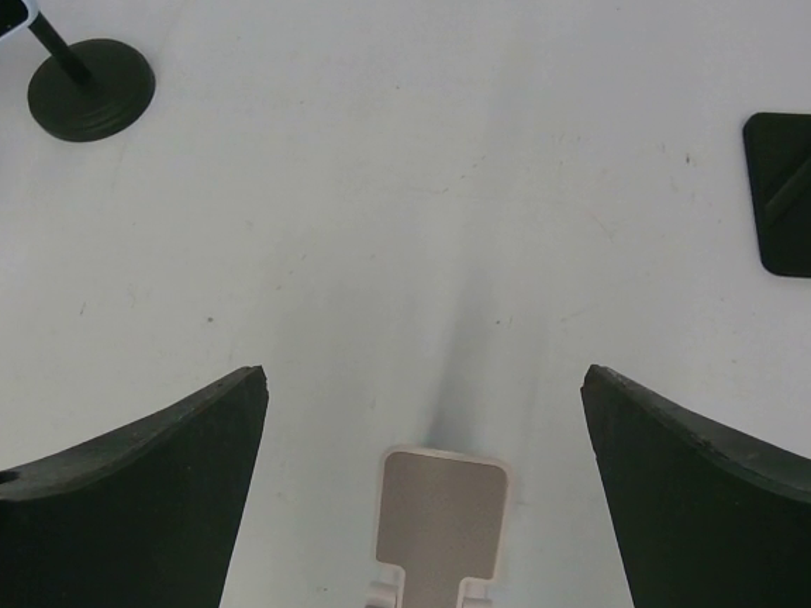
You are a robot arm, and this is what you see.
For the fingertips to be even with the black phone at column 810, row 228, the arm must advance 239 millimetres.
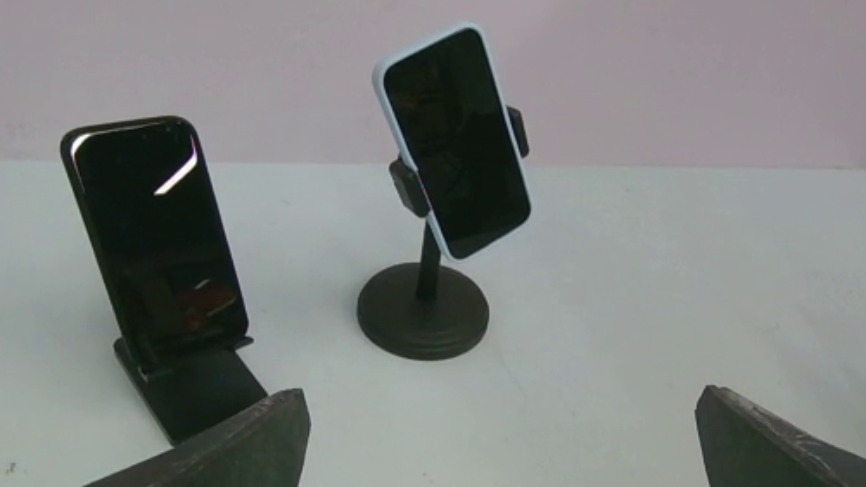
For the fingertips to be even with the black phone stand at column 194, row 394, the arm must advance 172 millimetres.
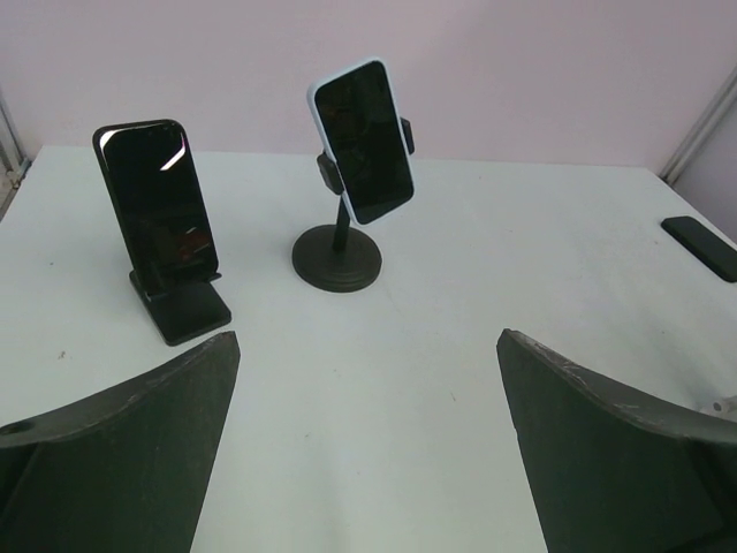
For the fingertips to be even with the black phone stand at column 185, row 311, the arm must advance 190 millimetres.
